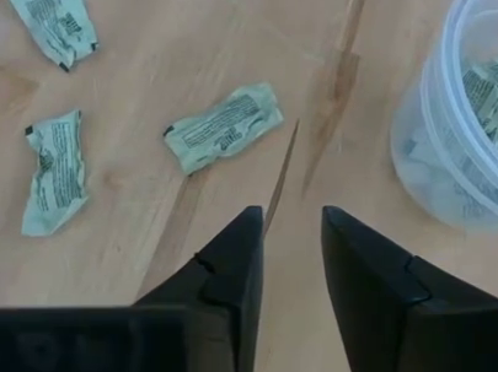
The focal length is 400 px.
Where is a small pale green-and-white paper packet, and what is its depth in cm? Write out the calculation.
Position in the image: (57, 200)
Edge pixels: (54, 118), (54, 231)
Size in pixels = 231 - 118 = 113 px
Physical size ≈ 5.4 cm
Distance from the camera = focal length · physical size / size in pixels = 400 · 5.4 / 113 = 19.1 cm
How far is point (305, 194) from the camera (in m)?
0.197
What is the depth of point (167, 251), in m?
0.183
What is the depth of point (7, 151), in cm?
19.1
